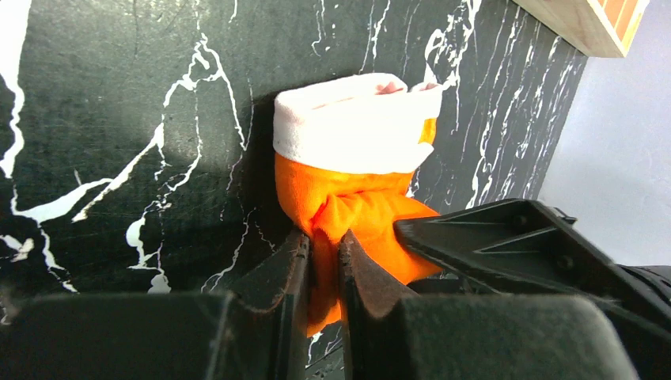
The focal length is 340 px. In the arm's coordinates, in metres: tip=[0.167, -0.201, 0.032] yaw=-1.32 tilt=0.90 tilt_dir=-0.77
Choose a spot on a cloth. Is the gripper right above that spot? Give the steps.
Cloth: at (355, 131)
Where the gripper would land: (291, 217)
Gap right in the picture ~ 0.017 m
Gap up in the picture ~ 0.043 m
Picture right, in the arm's axes = (cos(yaw), sin(yaw)) = (cos(-1.32), sin(-1.32)) = (0.248, -0.969)
Picture up, in the arm's axes = (-sin(yaw), cos(yaw)) = (0.969, 0.248)
Move = gap right * picture right + gap up * picture up = 0.017 * (0.248, -0.969) + 0.043 * (0.969, 0.248) = (0.046, -0.006) m
New position = tip + move = (0.167, -0.201) + (0.046, -0.006) = (0.213, -0.207) m
Length of the move = sqrt(0.046**2 + (-0.006)**2) = 0.046 m
Lined up (within 0.02 m)? 0.046 >= 0.02, so no
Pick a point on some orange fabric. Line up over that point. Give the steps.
Orange fabric: at (334, 202)
Where the gripper would land: (291, 217)
Gap right in the picture ~ 0.000 m
Gap up in the picture ~ 0.017 m
Picture right, in the arm's axes = (cos(yaw), sin(yaw)) = (cos(-1.32), sin(-1.32)) = (0.248, -0.969)
Picture up, in the arm's axes = (-sin(yaw), cos(yaw)) = (0.969, 0.248)
Move = gap right * picture right + gap up * picture up = 0.000 * (0.248, -0.969) + 0.017 * (0.969, 0.248) = (0.016, 0.004) m
New position = tip + move = (0.167, -0.201) + (0.016, 0.004) = (0.183, -0.197) m
Length of the move = sqrt(0.016**2 + 0.004**2) = 0.016 m
Lined up to begin with (within 0.02 m)? 0.016 < 0.02, so yes
